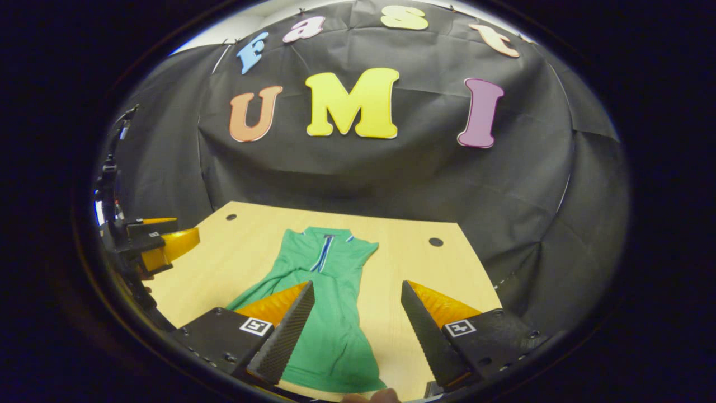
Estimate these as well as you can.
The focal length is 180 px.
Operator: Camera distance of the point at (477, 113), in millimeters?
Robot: approximately 434 millimeters
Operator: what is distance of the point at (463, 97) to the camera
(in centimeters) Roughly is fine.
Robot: approximately 42 centimeters
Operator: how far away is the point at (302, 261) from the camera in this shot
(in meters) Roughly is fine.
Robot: approximately 0.46 meters
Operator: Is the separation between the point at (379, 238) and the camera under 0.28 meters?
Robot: no
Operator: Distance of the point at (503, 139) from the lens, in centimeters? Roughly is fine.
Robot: approximately 45 centimeters
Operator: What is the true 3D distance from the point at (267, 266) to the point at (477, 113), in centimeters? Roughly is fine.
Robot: approximately 87 centimeters
